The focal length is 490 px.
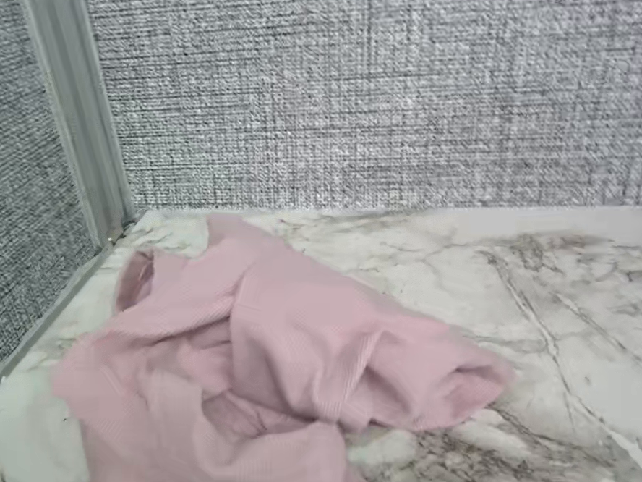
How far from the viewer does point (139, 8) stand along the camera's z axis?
471 mm

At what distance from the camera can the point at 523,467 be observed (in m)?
0.239

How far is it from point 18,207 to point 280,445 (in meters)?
0.356

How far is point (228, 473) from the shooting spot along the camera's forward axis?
0.184m

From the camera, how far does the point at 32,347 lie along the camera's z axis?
33.0 cm

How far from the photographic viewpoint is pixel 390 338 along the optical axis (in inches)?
9.22

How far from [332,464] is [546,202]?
403 mm

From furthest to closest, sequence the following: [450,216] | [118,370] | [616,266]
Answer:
[450,216], [616,266], [118,370]

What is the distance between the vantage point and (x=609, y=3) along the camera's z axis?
1.490ft

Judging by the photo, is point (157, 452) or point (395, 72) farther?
point (395, 72)

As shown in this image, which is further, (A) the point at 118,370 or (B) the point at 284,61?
(B) the point at 284,61

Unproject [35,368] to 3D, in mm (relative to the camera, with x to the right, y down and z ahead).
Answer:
(-193, 80, 304)

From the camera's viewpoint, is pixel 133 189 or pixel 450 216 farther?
pixel 133 189

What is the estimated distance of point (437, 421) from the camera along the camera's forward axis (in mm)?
259

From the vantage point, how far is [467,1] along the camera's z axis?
0.459 m

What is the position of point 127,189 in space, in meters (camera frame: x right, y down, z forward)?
(-0.221, -0.052, 0.539)

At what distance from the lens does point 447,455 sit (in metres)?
0.245

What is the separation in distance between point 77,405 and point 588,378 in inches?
10.88

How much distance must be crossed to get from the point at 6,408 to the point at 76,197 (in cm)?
28.1

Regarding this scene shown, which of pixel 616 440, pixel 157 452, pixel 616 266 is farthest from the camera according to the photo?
pixel 616 266

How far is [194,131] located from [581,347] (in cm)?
40.1

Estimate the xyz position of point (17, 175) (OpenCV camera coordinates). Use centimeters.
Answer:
(-27.4, -5.4, 42.1)

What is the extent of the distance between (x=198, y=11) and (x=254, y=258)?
0.307m
